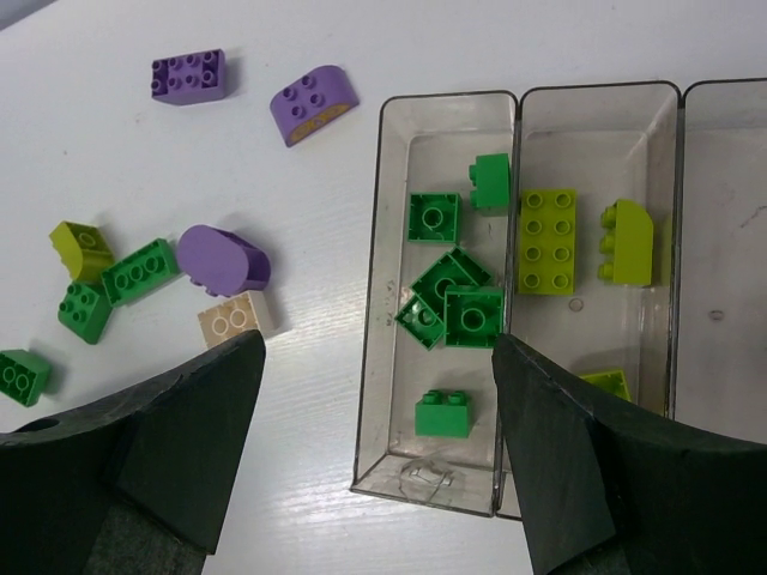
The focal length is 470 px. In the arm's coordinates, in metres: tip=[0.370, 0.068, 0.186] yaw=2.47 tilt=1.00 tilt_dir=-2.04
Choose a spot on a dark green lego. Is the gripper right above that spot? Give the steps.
Dark green lego: pixel (435, 212)
Spot straight below the gripper: (448, 337)
Gap right in the picture ≈ -0.014 m
Gap up in the picture ≈ 0.079 m
Picture right, in the arm's axes = (cos(yaw), sin(yaw)) = (cos(2.47), sin(2.47)) = (-0.783, 0.622)
Picture up, in the arm's axes = (-sin(yaw), cos(yaw)) = (-0.622, -0.783)
Move = gap right × picture right + gap up × picture up = -0.014 × (-0.783, 0.622) + 0.079 × (-0.622, -0.783) = (-0.038, -0.071) m
Goal = tip + move = (0.370, 0.068) + (-0.038, -0.071) = (0.332, -0.003) m
Length of the move = √((-0.038)² + (-0.071)²) = 0.081 m
Lined up (within 0.02 m)? 0.081 ≥ 0.02, so no
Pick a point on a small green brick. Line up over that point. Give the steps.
Small green brick: pixel (150, 266)
Spot straight below the gripper: (448, 337)
Gap right in the picture ≈ -0.249 m
Gap up in the picture ≈ 0.053 m
Picture right, in the arm's axes = (cos(yaw), sin(yaw)) = (cos(2.47), sin(2.47)) = (-0.783, 0.622)
Picture up, in the arm's axes = (-sin(yaw), cos(yaw)) = (-0.622, -0.783)
Move = gap right × picture right + gap up × picture up = -0.249 × (-0.783, 0.622) + 0.053 × (-0.622, -0.783) = (0.162, -0.196) m
Goal = tip + move = (0.370, 0.068) + (0.162, -0.196) = (0.532, -0.128) m
Length of the move = √(0.162² + (-0.196)²) = 0.254 m
Already lined up (within 0.02 m)? 0.254 ≥ 0.02, so no
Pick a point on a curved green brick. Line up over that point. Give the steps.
Curved green brick: pixel (627, 242)
Spot straight below the gripper: (448, 337)
Gap right in the picture ≈ 0.096 m
Gap up in the picture ≈ 0.052 m
Picture right, in the arm's axes = (cos(yaw), sin(yaw)) = (cos(2.47), sin(2.47)) = (-0.783, 0.622)
Picture up, in the arm's axes = (-sin(yaw), cos(yaw)) = (-0.622, -0.783)
Move = gap right × picture right + gap up × picture up = 0.096 × (-0.783, 0.622) + 0.052 × (-0.622, -0.783) = (-0.108, 0.019) m
Goal = tip + move = (0.370, 0.068) + (-0.108, 0.019) = (0.262, 0.087) m
Length of the move = √((-0.108)² + 0.019²) = 0.110 m
Already lined up (within 0.02 m)? 0.110 ≥ 0.02, so no
